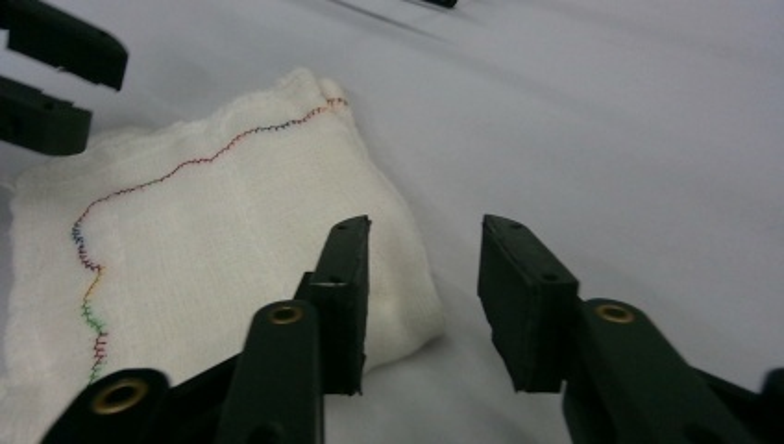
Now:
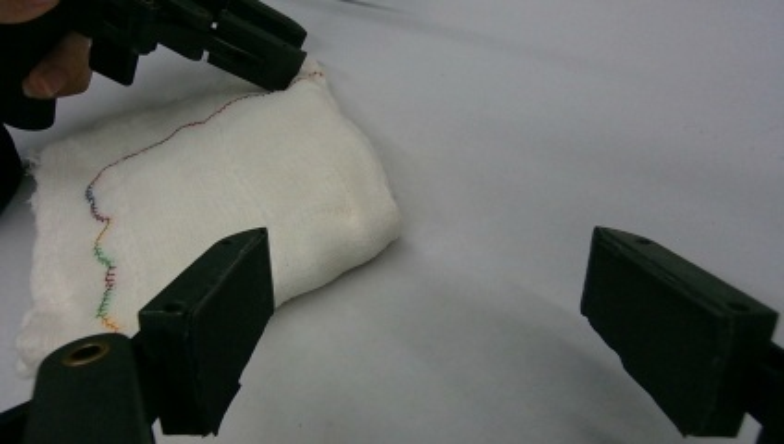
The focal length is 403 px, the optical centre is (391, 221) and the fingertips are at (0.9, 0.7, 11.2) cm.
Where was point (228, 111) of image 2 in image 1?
[238, 148]
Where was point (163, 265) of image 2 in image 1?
[165, 341]
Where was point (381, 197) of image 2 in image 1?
[422, 288]
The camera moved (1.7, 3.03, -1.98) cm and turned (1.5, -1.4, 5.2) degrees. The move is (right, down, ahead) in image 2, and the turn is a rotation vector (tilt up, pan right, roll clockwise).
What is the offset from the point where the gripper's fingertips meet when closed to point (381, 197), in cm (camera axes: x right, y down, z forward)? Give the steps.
Same point in image 1: (422, 288)
Lens distortion: small
With the camera's turn undone = (422, 288) rotated by (-1.5, 1.4, -5.2) degrees = (439, 295)
Parallax in y = 295 - 197 = 98 px
Pixels from centre = 295 - 221 = 74 px
Depth = (focal length × move down - pixels from centre × move ahead) / parallax = (403 × 3.03 - 74 × (-1.98)) / 98 = (1221.09 - (-146.52)) / 98 = 1367.61 / 98 = 14.0 cm
Right of the camera = (x - centre x) × depth / focal length = (381 - 391) × 14.0 / 403 = -0.3 cm
Down from the camera = (y - centre y) × depth / focal length = (197 - 221) × 14.0 / 403 = -0.8 cm
From the fingertips = (right, down, depth) - fingertips = (-0.3, -0.8, 14.0) - (0.9, 0.7, 11.2) = (-1.2, -1.5, 2.8) cm
Would the fingertips close on that exact spot? no
